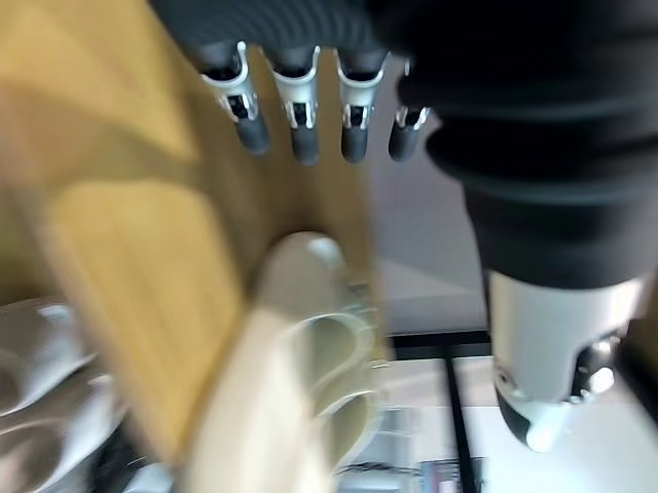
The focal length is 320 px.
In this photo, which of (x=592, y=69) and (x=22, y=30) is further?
(x=22, y=30)

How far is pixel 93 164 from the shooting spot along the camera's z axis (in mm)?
148

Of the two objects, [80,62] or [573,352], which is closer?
[573,352]

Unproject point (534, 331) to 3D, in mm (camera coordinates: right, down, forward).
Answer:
(64, 21, 104)

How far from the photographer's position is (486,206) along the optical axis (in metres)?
0.079

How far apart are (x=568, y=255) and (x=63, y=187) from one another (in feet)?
0.593

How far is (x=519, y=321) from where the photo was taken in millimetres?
105

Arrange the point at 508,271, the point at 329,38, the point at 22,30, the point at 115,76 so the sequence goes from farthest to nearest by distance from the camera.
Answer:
the point at 115,76
the point at 22,30
the point at 508,271
the point at 329,38

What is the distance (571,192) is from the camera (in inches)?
2.42

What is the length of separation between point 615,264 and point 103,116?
210 millimetres

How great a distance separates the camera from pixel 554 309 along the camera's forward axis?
94 millimetres

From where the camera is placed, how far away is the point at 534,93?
0.172 feet

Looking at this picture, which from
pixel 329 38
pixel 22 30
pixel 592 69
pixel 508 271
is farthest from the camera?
pixel 22 30

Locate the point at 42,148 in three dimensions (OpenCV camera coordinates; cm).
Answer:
(-11.6, -4.6, 12.7)

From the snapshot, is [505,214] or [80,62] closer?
[505,214]

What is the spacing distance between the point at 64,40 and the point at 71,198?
0.222 feet

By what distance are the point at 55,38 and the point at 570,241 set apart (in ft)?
0.659

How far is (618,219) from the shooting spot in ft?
0.224

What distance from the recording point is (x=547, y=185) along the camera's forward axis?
61 millimetres

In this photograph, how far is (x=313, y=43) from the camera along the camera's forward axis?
0.073 meters

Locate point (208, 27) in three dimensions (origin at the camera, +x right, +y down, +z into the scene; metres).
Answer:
(-0.028, -0.053, 0.072)

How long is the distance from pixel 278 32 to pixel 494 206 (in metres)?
0.063

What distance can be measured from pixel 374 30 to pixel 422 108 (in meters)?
0.017
